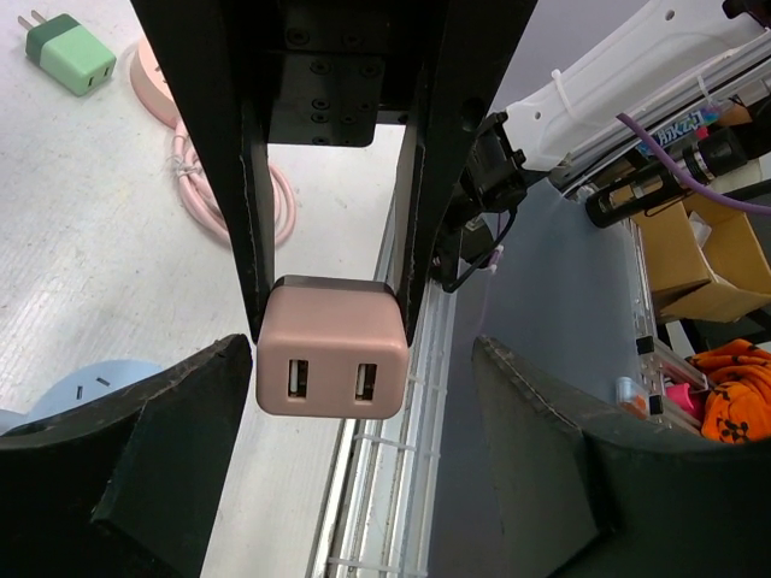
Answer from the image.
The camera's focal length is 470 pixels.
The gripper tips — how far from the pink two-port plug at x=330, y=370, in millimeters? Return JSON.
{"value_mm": 27}
